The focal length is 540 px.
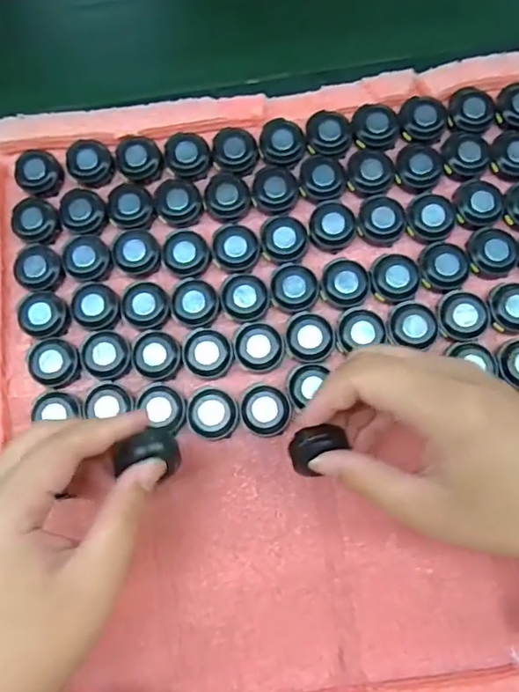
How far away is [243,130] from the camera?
345mm

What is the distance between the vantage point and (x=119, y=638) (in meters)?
0.300

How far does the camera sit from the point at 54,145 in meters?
0.358

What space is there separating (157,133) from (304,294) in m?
0.146

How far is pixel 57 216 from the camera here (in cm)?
34.4

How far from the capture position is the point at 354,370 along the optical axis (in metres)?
0.225

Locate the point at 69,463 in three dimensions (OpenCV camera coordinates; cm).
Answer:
(-7.8, 4.8, 22.2)

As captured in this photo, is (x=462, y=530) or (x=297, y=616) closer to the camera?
(x=462, y=530)

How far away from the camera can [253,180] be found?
34.2cm

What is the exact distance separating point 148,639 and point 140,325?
0.177 meters

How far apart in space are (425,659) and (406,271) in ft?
0.701

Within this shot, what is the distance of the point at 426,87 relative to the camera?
349 mm

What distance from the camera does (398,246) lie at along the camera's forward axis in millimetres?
337

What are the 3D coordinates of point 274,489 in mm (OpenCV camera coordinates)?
(8, 83, 311)

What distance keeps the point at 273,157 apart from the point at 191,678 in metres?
0.307

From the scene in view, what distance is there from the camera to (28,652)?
202 millimetres

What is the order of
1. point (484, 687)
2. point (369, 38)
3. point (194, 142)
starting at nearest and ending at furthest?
point (484, 687) → point (194, 142) → point (369, 38)

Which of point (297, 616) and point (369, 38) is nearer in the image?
point (297, 616)

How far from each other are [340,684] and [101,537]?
162 mm

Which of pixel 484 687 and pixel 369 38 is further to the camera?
pixel 369 38

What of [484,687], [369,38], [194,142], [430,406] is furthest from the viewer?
[369,38]

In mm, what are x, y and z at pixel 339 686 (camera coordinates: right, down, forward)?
(42, 180, 285)

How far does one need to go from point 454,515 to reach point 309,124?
25.2cm
